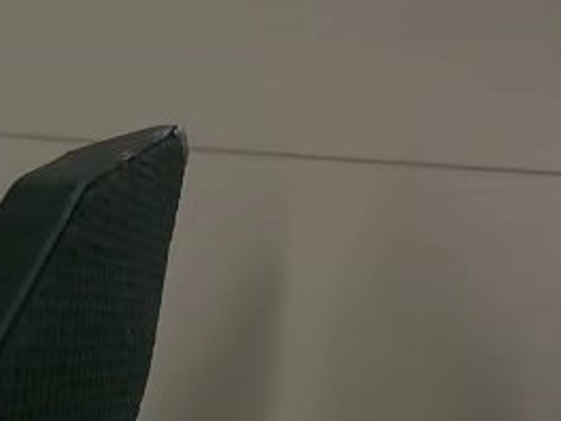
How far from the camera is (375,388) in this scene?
12.8 cm

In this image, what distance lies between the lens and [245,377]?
13.0 centimetres

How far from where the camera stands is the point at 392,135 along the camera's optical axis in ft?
0.572

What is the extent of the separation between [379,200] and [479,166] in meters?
0.023

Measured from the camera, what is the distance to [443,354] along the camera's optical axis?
5.18 inches

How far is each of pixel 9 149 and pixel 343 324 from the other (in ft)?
0.258

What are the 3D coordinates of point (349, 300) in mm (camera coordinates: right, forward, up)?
(12, 140, -15)

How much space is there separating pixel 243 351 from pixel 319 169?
4.6 cm

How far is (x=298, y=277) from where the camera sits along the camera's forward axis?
145 millimetres

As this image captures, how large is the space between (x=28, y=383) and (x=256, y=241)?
8.6 cm

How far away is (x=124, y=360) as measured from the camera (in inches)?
3.42

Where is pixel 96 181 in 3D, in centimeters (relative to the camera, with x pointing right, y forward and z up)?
(-1.7, 8.1, 0.3)

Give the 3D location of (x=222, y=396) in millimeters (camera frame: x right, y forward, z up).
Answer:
(-8, 128, -27)

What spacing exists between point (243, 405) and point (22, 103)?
3.65 inches

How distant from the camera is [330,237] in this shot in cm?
15.2

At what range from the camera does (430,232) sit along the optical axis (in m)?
0.152

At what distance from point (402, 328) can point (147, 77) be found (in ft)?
0.294

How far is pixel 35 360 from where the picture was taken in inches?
2.68
